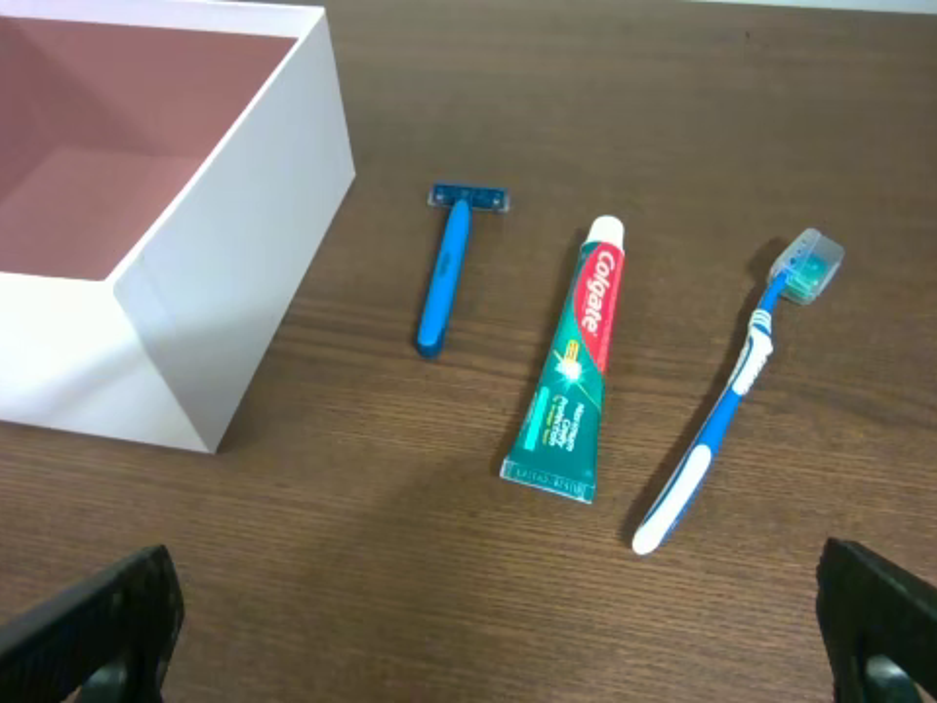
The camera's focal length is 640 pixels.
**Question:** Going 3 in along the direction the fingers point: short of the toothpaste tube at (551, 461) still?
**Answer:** yes

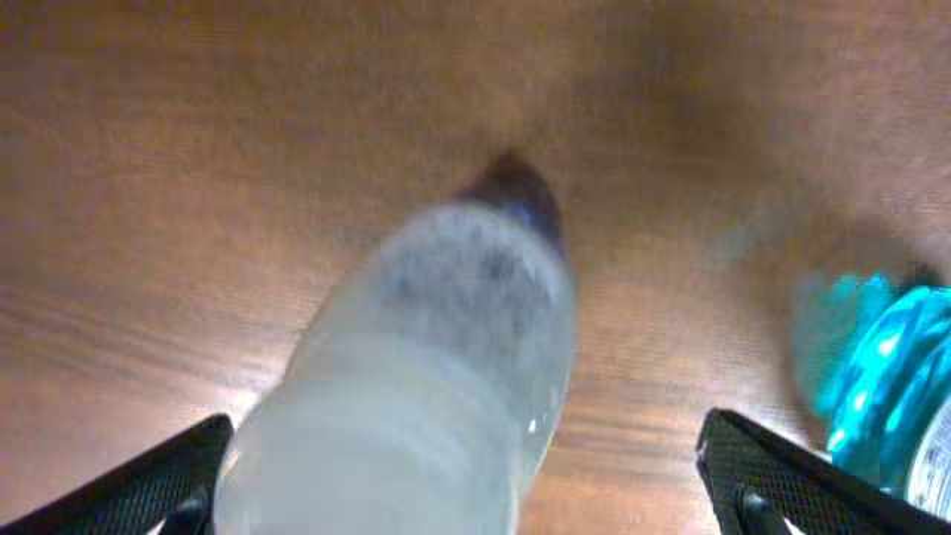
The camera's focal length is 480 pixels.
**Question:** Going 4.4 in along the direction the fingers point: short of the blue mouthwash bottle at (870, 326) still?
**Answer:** no

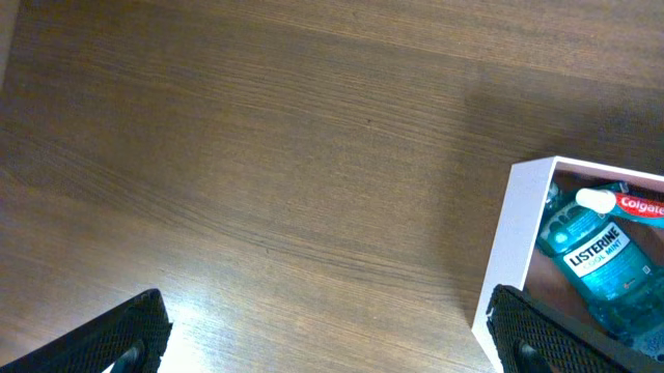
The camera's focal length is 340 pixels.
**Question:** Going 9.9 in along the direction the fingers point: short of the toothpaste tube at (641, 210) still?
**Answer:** no

